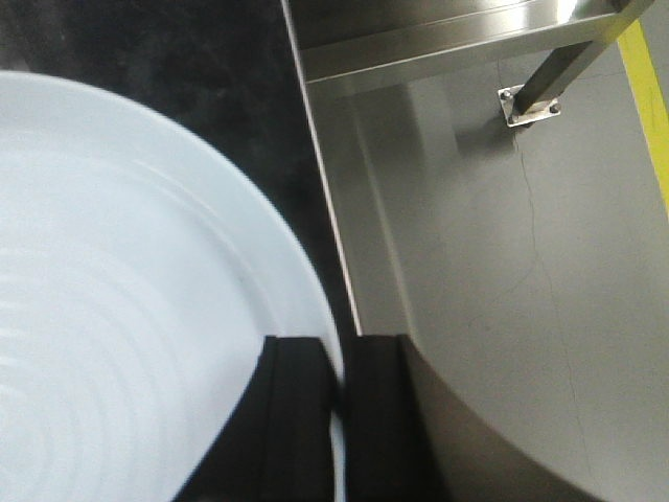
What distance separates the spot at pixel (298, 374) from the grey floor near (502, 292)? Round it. roughly 0.92 m
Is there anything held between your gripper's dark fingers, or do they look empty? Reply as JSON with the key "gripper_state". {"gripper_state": "empty"}
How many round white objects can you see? I can see one round white object.
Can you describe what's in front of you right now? A large, smooth white round object fills the left side of my view, resting on a dark surface with a pale edge. Beyond that edge is a shiny grey floor with a thin crack and a yellow strip, and a metal frame with a leg bolted to the floor stands at the top right. My dark gripper fingers show at the bottom.
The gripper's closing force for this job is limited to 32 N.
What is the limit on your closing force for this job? My closing force is limited to 32 N.
